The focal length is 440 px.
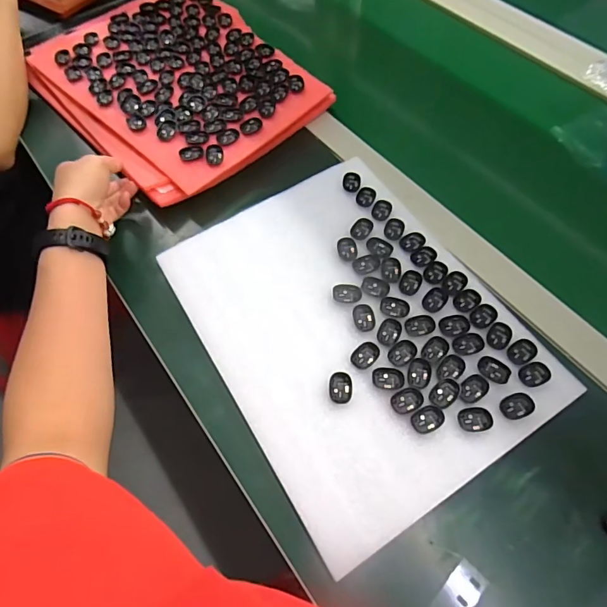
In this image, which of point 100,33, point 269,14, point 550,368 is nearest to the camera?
point 550,368

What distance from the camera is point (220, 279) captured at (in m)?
0.447

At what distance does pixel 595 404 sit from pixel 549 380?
41 millimetres

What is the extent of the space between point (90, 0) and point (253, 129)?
494 millimetres

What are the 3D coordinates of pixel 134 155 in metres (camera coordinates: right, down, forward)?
(-0.196, -0.173, 0.509)

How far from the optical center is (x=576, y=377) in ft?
1.250

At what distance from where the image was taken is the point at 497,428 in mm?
361

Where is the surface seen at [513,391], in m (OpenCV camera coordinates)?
(0.180, 0.075, 0.373)

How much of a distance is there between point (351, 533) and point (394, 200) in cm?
33.5

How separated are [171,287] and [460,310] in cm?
28.7

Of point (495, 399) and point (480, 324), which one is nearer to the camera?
point (495, 399)

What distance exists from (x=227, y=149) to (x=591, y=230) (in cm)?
69.9

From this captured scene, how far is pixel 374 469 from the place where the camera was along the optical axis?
348mm

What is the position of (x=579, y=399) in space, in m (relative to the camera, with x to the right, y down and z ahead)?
(0.235, 0.082, 0.372)

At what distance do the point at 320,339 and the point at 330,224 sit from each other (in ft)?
0.441

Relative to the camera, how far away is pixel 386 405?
0.373 m

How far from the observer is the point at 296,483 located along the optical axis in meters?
0.349

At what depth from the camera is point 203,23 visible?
2.042ft

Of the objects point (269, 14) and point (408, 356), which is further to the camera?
point (269, 14)

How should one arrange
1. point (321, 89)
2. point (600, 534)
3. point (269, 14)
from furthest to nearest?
point (269, 14) → point (321, 89) → point (600, 534)

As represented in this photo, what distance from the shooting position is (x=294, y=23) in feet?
3.371

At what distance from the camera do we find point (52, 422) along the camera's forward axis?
1.085 feet

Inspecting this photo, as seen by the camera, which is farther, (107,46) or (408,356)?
(107,46)
